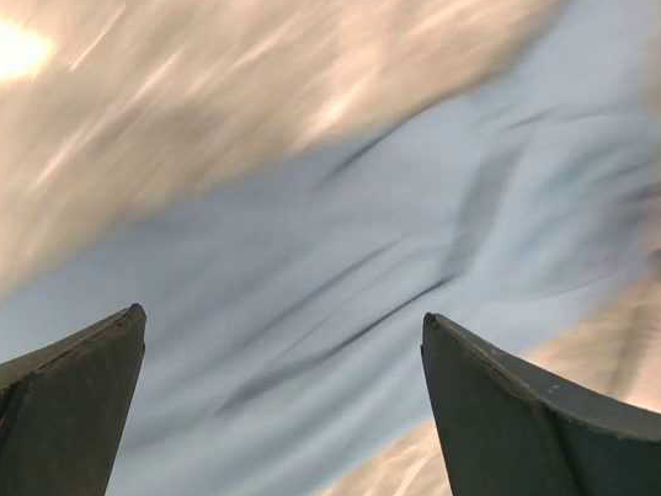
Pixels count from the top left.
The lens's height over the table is 26.7 cm.
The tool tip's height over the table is 14.4 cm.
